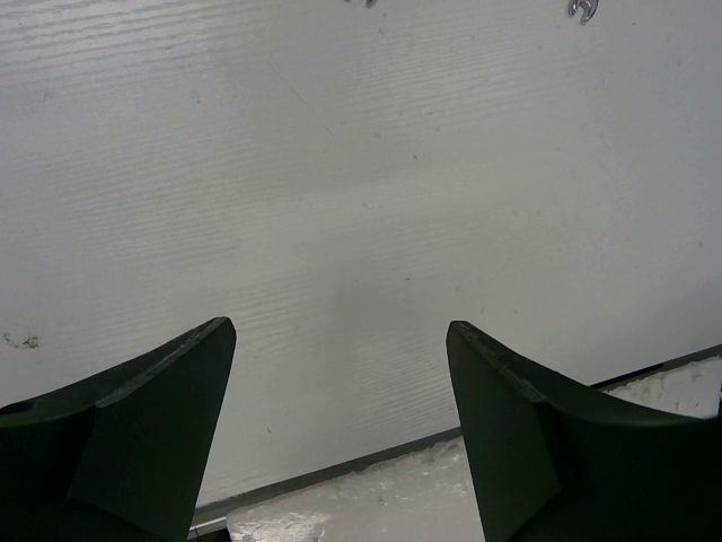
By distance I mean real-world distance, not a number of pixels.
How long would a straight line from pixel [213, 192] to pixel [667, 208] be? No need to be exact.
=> 30 centimetres
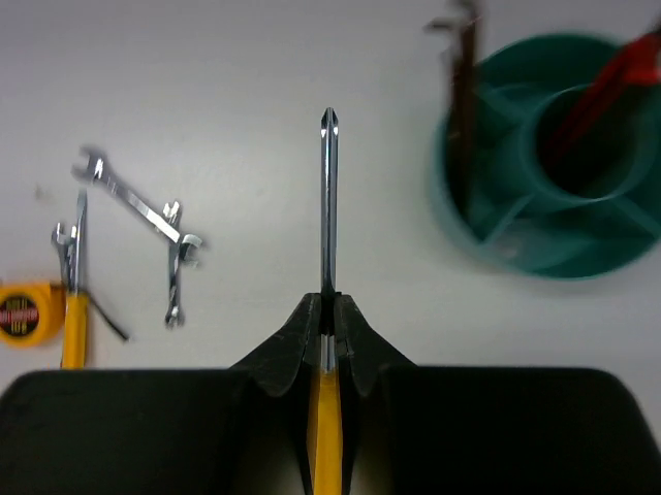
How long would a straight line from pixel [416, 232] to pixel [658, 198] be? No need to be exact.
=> 16 centimetres
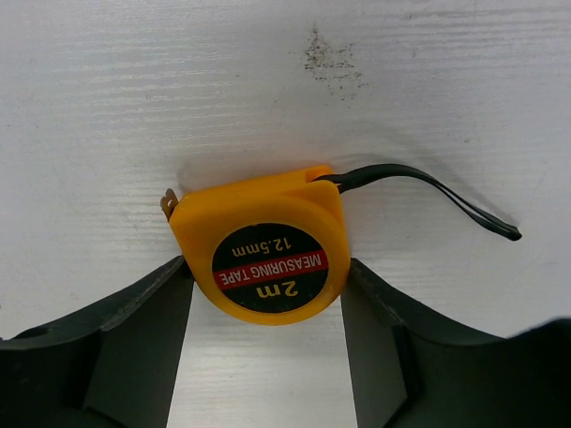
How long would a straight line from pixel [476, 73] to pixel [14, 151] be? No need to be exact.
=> 15 centimetres
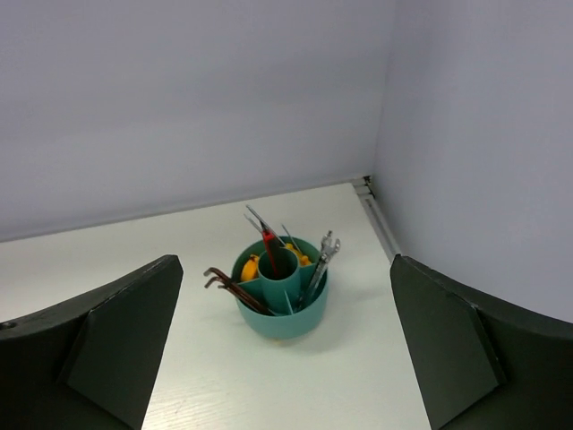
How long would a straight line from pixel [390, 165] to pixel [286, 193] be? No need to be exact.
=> 23 centimetres
